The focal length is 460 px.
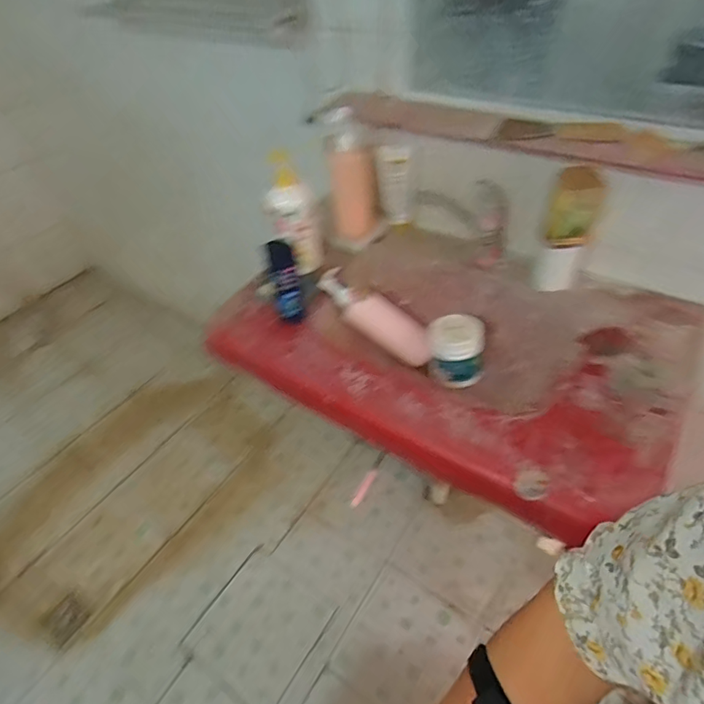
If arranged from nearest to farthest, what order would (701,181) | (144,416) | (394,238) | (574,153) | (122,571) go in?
(701,181), (574,153), (394,238), (122,571), (144,416)

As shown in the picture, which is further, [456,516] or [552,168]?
[456,516]

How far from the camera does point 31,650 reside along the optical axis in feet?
3.905

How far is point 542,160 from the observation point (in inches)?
29.27

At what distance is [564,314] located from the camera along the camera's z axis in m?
0.840

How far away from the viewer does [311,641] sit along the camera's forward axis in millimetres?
1194

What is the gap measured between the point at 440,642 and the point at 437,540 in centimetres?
25.3

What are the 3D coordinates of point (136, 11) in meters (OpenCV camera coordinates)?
(-0.487, -0.769, 1.043)

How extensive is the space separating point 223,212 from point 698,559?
145.7 cm

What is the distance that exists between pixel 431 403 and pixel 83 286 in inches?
74.43

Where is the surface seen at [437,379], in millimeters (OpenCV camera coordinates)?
(166, 54, 896)

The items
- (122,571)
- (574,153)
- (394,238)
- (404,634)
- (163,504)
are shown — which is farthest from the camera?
(163,504)

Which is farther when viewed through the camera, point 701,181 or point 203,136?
point 203,136

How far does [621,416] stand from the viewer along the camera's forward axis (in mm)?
671

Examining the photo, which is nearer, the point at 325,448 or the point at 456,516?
the point at 456,516

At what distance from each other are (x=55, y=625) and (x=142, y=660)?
25.9cm

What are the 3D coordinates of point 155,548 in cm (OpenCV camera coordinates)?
(-59.0, 59.2, 138.6)

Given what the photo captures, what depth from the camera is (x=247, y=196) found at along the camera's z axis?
4.472 feet

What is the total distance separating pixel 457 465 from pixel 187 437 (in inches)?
47.58

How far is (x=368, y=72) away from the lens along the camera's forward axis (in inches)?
38.86

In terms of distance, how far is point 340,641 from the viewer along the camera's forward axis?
119.7cm

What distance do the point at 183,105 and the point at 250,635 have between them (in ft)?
4.587

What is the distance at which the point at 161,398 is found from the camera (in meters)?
1.705
